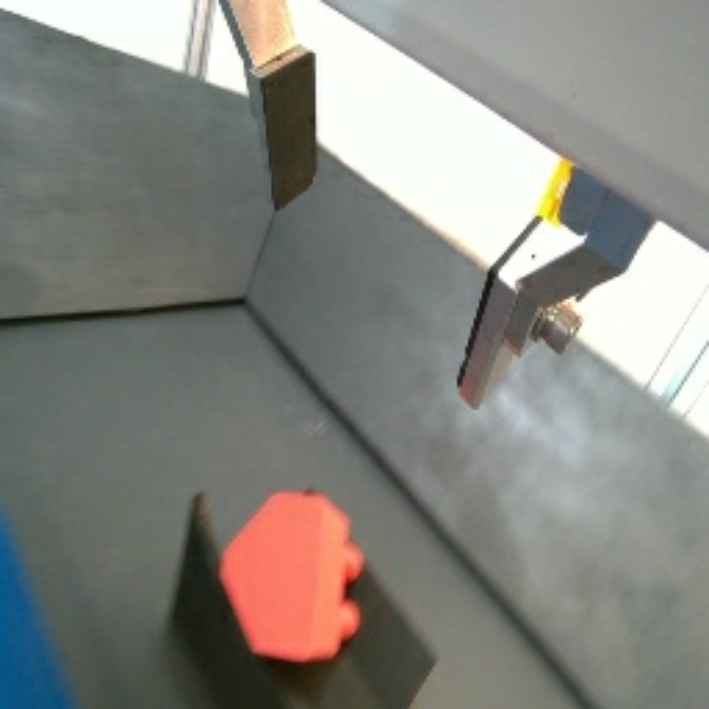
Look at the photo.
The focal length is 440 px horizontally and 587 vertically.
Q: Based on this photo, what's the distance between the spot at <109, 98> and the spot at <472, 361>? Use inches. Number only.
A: 18.3
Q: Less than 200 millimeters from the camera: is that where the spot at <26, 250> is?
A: no
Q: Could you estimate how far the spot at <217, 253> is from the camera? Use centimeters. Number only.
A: 51.8
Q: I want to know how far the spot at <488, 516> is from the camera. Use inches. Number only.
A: 15.2
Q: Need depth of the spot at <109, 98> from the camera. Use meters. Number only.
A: 0.437
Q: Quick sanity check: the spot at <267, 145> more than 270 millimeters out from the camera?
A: no
